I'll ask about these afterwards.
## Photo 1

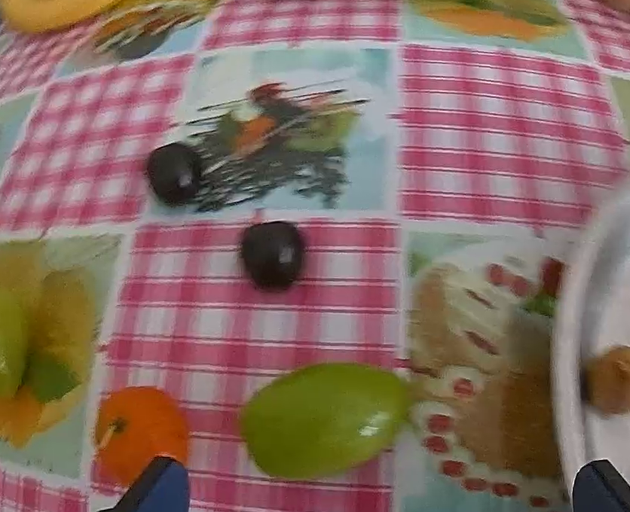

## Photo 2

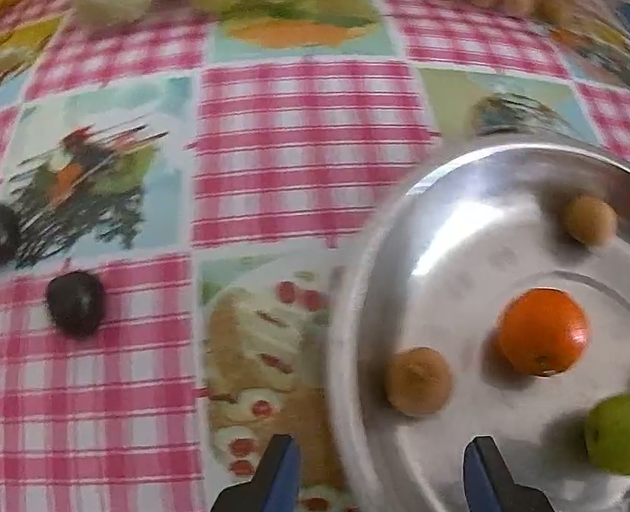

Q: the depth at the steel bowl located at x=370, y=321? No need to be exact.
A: about 17 cm
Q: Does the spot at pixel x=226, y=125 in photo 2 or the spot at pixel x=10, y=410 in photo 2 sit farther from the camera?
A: the spot at pixel x=226, y=125 in photo 2
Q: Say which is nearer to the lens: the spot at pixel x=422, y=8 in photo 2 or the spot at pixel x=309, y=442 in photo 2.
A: the spot at pixel x=309, y=442 in photo 2
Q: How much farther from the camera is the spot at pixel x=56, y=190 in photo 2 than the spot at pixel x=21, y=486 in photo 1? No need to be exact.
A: 6 cm
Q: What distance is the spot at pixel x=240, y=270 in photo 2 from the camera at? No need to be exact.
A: about 20 cm
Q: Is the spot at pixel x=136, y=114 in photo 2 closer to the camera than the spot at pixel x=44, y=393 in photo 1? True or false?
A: false
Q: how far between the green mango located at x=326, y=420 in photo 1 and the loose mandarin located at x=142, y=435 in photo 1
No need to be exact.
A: about 6 cm
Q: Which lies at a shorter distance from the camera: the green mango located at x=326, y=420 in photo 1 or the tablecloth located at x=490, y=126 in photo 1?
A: the green mango
